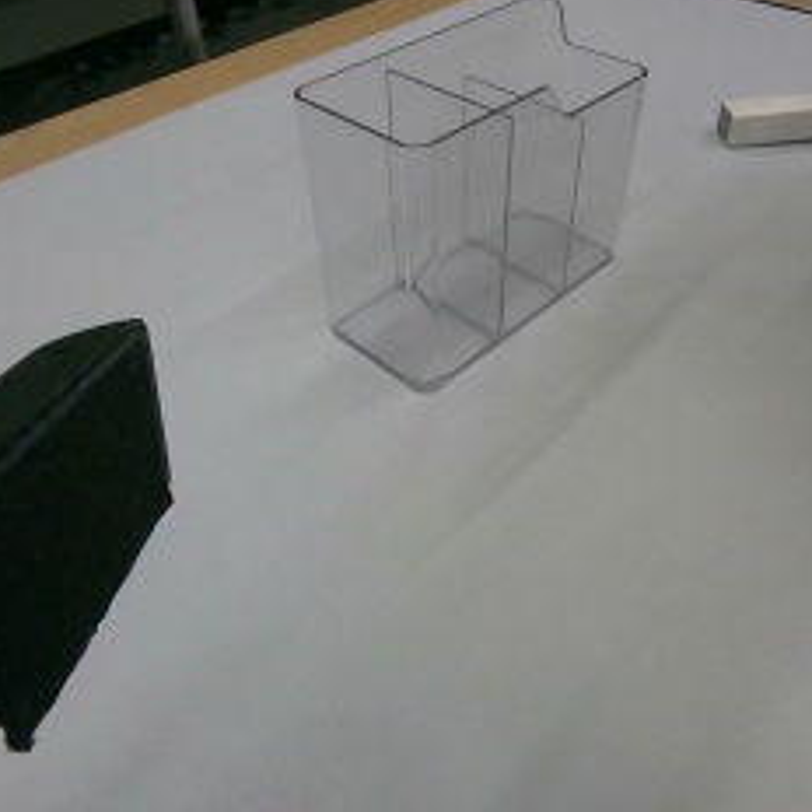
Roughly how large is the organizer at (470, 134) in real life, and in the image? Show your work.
True size ≈ 13.3 cm
Edges: (323, 254), (635, 131)
Apparent size = √((635 - 323)² + (254 - 131)²) = 335 px
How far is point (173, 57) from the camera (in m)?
2.118
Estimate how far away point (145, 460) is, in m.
0.085
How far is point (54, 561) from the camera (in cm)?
7.0
